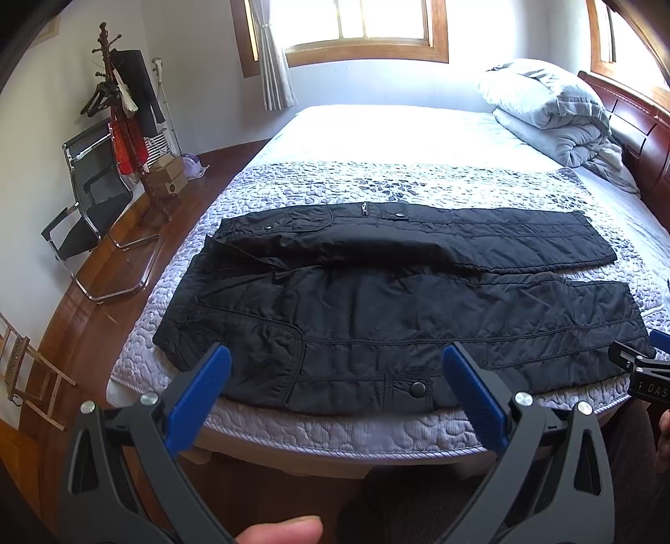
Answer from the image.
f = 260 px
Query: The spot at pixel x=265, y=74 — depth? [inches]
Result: 58.8
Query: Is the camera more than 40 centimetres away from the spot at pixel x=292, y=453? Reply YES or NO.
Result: NO
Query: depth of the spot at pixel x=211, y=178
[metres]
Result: 2.043
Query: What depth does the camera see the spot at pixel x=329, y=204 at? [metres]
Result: 0.580
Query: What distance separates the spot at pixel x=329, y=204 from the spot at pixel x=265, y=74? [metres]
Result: 1.756
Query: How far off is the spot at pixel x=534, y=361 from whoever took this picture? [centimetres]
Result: 26.2
